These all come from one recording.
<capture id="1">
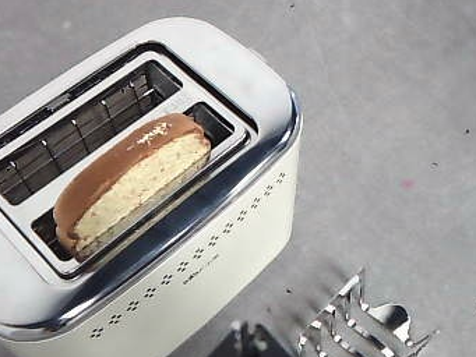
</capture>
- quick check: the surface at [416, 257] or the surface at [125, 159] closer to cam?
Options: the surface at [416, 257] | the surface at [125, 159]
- the surface at [125, 159]
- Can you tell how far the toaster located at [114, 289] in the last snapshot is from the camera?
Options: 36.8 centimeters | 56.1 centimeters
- 36.8 centimeters
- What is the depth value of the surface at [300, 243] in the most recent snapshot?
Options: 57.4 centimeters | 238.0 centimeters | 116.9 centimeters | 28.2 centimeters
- 57.4 centimeters
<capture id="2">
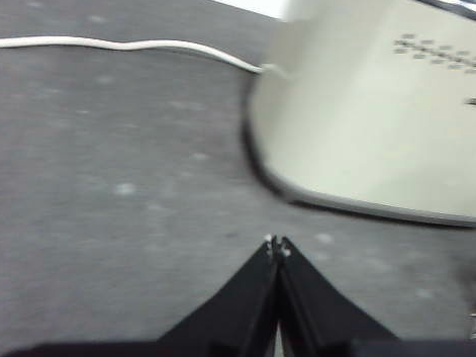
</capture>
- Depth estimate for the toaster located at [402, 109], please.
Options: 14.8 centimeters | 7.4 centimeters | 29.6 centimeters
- 29.6 centimeters
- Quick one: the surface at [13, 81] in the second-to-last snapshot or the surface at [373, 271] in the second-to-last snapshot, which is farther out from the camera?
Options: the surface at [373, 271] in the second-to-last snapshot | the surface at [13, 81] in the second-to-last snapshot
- the surface at [13, 81] in the second-to-last snapshot
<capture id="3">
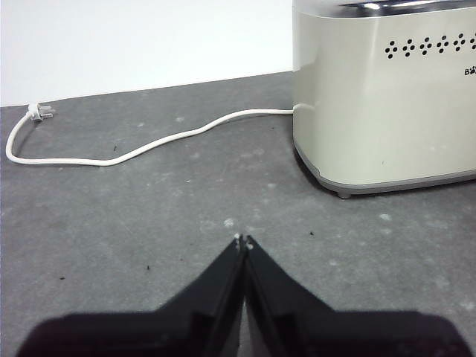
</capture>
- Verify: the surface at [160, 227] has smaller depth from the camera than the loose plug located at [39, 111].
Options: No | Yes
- Yes
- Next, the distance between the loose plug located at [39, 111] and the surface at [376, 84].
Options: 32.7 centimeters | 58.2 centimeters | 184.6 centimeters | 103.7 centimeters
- 58.2 centimeters
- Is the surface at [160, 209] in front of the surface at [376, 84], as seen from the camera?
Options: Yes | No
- No
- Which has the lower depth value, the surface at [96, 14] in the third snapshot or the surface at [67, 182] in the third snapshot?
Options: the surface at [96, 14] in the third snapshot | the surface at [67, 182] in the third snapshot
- the surface at [67, 182] in the third snapshot
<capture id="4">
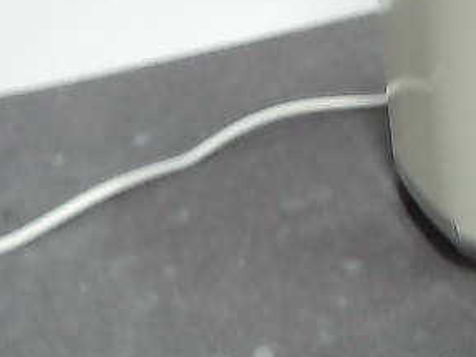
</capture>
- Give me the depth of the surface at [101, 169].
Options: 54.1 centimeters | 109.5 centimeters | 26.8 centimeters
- 54.1 centimeters
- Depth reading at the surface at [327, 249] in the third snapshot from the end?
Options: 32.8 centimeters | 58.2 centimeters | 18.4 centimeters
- 32.8 centimeters
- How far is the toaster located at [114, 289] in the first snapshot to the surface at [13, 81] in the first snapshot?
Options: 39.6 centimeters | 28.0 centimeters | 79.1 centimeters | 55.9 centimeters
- 39.6 centimeters
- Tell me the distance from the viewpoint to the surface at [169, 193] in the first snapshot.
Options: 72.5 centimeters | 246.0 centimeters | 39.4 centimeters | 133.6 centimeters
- 39.4 centimeters
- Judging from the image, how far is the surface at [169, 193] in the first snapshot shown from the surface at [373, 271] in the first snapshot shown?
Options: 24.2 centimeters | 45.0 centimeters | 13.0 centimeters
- 24.2 centimeters
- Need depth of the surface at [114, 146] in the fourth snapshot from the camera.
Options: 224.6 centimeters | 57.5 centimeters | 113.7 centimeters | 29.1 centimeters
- 57.5 centimeters
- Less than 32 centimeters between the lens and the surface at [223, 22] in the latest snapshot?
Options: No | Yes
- No
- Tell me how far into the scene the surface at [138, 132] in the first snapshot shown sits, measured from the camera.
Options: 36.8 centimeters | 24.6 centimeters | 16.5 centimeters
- 36.8 centimeters
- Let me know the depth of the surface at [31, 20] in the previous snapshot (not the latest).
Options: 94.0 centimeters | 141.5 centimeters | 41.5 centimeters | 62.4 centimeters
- 62.4 centimeters
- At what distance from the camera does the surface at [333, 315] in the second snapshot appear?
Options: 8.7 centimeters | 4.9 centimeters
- 8.7 centimeters
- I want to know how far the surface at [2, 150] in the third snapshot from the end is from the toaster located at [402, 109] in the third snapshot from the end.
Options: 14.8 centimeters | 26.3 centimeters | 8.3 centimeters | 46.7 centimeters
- 26.3 centimeters
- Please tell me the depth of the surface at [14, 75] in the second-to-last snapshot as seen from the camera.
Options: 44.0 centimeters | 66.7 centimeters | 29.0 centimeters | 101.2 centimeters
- 66.7 centimeters
